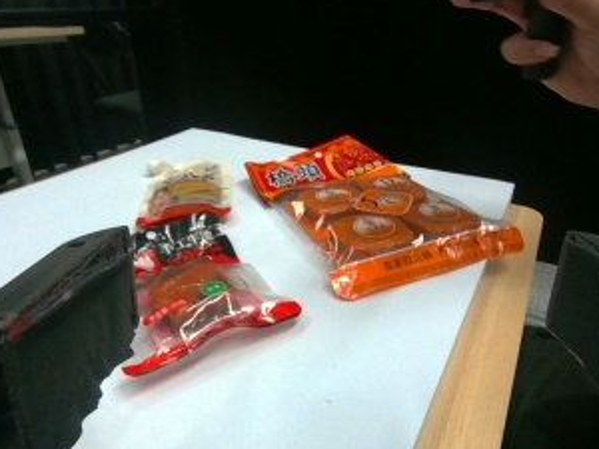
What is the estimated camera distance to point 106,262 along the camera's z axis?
0.080 metres

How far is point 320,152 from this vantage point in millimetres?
547

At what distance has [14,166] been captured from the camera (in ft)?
5.495

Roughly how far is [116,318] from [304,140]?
1.339 m

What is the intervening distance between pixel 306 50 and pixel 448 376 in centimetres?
115.8

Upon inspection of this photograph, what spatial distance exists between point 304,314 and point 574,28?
0.271 metres

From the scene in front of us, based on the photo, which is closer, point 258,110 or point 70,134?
point 258,110

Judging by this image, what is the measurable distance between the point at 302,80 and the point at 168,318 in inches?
45.19

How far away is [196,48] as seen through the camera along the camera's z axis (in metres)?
1.477

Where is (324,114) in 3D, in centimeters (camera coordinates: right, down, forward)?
(7.5, -32.9, 130.6)

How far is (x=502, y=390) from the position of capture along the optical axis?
0.272m

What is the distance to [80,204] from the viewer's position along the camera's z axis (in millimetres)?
471

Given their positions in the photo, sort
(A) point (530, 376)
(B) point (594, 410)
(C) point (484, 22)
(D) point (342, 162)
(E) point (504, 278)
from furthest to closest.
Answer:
(C) point (484, 22)
(D) point (342, 162)
(E) point (504, 278)
(A) point (530, 376)
(B) point (594, 410)

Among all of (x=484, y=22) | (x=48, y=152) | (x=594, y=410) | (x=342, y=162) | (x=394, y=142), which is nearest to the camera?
(x=594, y=410)

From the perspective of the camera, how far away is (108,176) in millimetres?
542

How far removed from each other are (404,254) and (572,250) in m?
0.260

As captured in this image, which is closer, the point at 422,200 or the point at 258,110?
the point at 422,200

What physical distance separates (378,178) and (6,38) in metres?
1.135

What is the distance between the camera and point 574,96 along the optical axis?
1.095 ft

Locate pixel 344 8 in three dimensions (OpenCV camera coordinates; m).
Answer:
(0.120, -0.576, 1.161)

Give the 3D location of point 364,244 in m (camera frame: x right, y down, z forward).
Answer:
(0.052, 0.016, 0.349)

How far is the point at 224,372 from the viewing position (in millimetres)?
258

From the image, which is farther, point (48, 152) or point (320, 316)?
point (48, 152)
